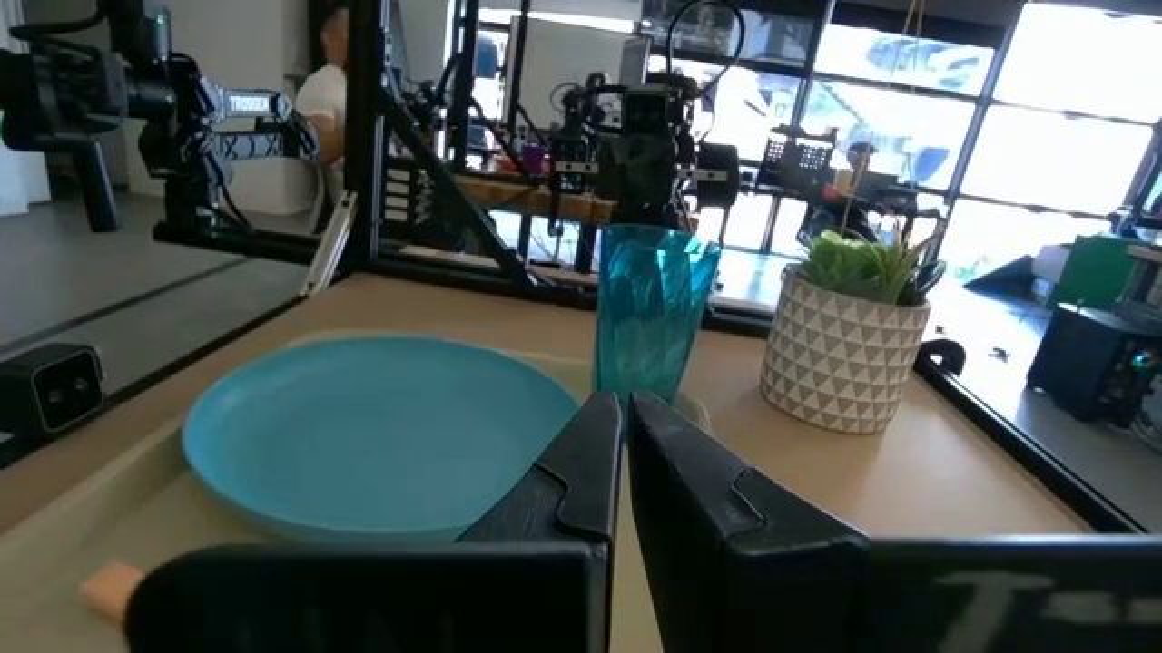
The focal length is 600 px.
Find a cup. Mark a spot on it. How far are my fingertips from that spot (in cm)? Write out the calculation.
Where the fingertips would meet: at (634, 431), depth ~ 10.9 cm
Cup: at (649, 312), depth ~ 44.5 cm
Forward = object depth - fingertip depth = 44.5 - 10.9 = 33.6 cm
Right of the fingertips ~ 4.4 cm
Down from the fingertips ~ -3.1 cm
Straight-line distance = sqrt(forward**2 + right**2 + down**2) = sqrt(33.6**2 + 4.4**2 + (-3.1)**2) = 34.0 cm
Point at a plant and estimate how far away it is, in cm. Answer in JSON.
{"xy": [850, 336], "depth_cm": 53.6}
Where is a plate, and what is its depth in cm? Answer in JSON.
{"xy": [373, 436], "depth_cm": 41.6}
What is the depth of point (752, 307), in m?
0.883
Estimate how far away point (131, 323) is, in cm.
259.7
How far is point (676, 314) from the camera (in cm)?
44.8
